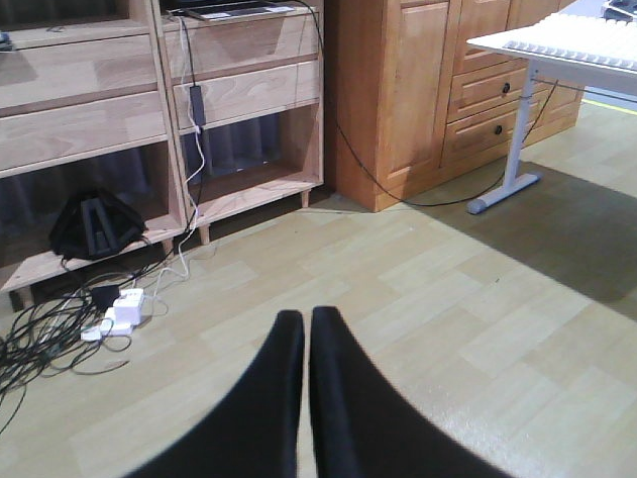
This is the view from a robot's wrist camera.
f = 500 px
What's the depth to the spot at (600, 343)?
Roughly 4.6 feet

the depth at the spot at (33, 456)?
Roughly 3.6 feet

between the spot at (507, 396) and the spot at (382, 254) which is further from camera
The spot at (382, 254)

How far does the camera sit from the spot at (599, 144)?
Roughly 8.2 feet

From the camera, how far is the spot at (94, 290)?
Roughly 4.9 feet

